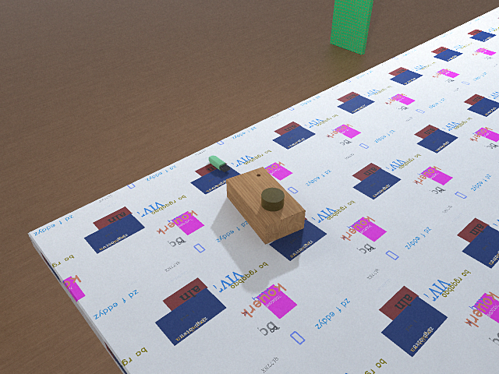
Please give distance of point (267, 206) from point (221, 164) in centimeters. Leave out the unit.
16
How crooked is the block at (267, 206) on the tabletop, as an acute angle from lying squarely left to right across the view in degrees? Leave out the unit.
61
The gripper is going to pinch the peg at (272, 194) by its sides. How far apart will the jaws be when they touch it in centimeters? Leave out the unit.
3
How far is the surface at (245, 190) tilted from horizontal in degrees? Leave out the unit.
0
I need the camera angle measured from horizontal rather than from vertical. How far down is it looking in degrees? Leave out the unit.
39
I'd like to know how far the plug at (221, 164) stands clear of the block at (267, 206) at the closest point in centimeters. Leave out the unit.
5
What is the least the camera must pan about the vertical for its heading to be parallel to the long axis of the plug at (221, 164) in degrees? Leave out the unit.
40
